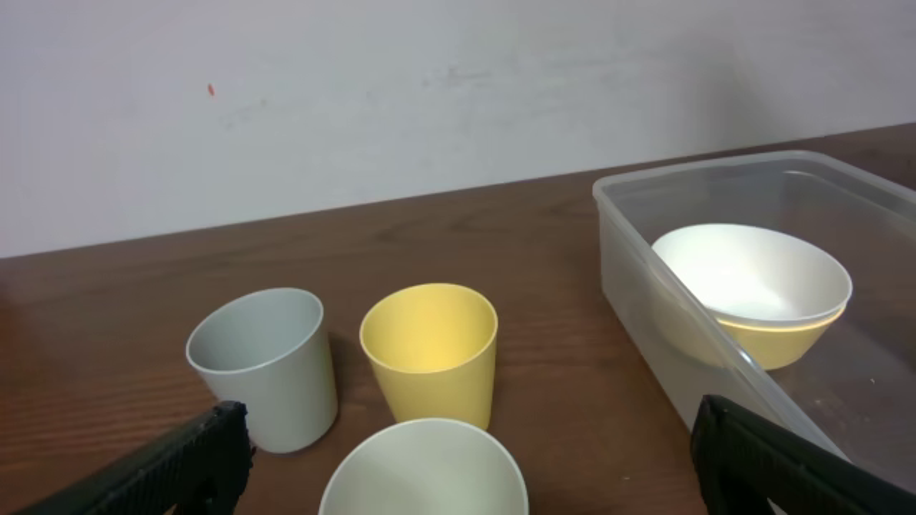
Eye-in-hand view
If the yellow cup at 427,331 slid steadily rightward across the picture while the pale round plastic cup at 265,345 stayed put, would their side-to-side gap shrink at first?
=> no
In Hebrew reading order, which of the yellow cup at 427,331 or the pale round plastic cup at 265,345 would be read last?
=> the pale round plastic cup
